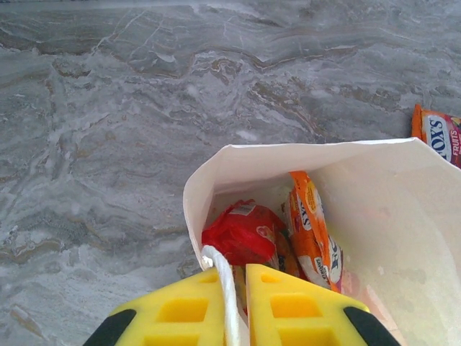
Query: If the gripper were moved 22 centimetres forward, would its fingertips stop short of the red packet @ (241, 234)?
Result: No.
Query: Seen in this image, does the gripper lie right or left of the orange packet @ (310, 231)?
Result: left
Query: Would a 7.9 centimetres advance along the gripper axis leave the fingertips short of the level of the orange packet @ (310, 231)?
Result: Yes.
